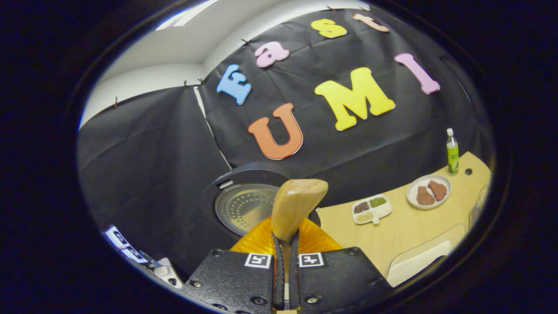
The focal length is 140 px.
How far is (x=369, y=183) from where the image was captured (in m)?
0.672

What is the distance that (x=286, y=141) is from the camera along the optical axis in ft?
2.678

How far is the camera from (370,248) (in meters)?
0.285

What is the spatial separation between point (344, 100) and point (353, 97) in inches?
2.18

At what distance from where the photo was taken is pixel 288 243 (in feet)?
0.307

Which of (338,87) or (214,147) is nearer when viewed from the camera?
(338,87)

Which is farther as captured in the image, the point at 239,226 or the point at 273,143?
the point at 273,143

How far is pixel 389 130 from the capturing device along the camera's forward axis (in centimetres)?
56.8

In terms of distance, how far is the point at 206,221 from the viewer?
28.95 inches

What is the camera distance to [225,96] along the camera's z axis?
91.5 centimetres

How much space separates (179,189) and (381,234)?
3.554ft

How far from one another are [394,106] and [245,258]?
33.84 inches

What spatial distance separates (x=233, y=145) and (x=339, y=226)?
34.51 inches

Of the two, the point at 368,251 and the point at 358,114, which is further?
the point at 358,114

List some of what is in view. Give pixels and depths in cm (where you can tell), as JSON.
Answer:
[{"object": "wooden spoon", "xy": [298, 203], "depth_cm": 9.4}, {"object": "pale board", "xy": [418, 261]}, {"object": "green bottle", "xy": [452, 152]}, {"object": "cooker lid", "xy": [244, 205], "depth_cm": 28.1}]

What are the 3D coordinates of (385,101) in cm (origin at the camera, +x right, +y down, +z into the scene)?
(54.6, -34.2, 52.6)

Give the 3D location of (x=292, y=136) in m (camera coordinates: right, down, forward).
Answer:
(0.061, -0.146, 0.790)

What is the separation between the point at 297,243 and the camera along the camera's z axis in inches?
3.44
